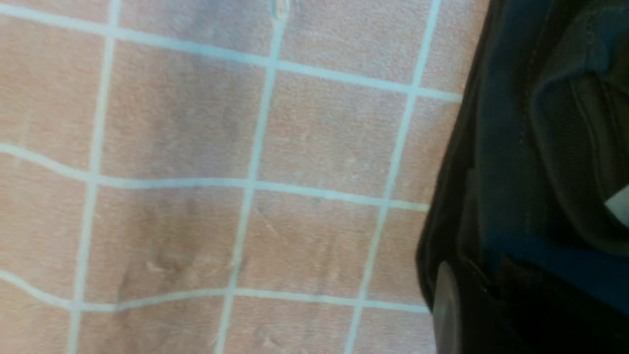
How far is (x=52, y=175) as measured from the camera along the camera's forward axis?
136mm

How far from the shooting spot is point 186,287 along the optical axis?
0.155m

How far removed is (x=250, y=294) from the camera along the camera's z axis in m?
0.161

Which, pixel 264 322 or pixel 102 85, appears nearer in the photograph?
pixel 102 85

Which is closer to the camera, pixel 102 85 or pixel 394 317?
pixel 102 85

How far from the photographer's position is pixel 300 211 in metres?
0.155

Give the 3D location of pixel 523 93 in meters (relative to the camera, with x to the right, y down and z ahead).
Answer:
(0.069, -0.030, 0.149)

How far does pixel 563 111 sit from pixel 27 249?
177mm

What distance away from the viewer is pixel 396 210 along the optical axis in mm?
159

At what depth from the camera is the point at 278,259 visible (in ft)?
0.520

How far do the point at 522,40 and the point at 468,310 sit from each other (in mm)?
98

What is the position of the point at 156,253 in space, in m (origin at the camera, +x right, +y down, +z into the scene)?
(-0.053, 0.024, 0.149)

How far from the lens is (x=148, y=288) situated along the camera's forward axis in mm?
151

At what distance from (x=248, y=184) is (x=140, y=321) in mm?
61

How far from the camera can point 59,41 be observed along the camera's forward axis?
128 millimetres

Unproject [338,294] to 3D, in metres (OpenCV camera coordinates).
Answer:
(0.008, 0.041, 0.164)

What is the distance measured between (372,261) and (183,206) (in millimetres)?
70

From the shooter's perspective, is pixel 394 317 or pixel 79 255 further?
pixel 394 317

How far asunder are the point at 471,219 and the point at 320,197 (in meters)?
0.053

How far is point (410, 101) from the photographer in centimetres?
15.0

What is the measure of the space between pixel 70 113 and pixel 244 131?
0.168ft
